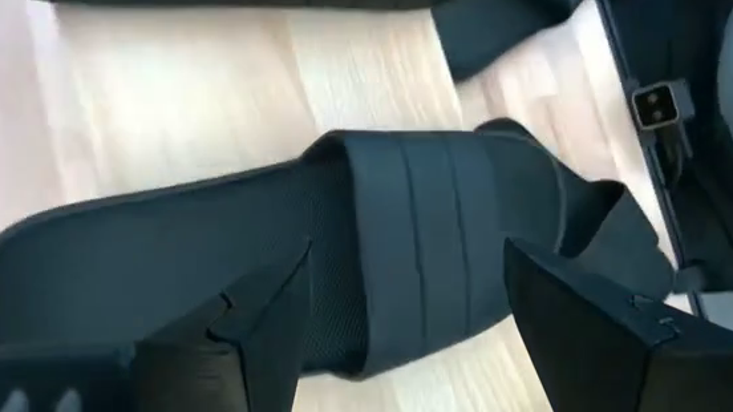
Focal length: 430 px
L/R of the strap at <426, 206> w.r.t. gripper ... right
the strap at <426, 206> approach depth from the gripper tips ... 6.3 centimetres
